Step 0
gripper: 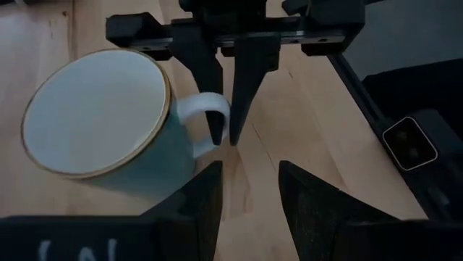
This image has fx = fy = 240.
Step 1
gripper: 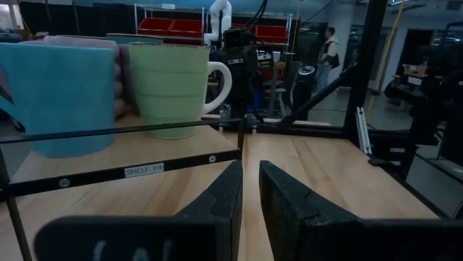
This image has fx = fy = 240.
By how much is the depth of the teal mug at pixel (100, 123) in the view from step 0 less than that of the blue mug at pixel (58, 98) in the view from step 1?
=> 6 cm
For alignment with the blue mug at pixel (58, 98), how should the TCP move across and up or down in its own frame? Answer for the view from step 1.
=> left: 16 cm, up: 2 cm
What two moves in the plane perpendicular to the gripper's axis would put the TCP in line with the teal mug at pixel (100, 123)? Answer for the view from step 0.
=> left: 9 cm, up: 1 cm
